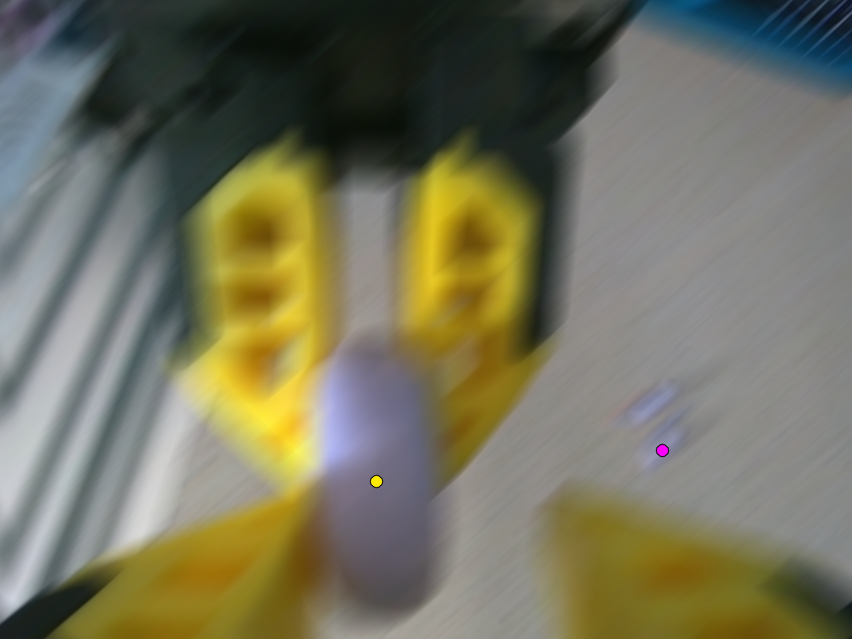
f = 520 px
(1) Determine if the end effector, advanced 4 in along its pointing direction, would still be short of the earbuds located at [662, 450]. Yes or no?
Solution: yes
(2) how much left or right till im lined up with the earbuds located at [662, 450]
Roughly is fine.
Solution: 6 in to the right
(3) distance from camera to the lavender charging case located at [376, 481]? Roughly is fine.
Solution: 3 in
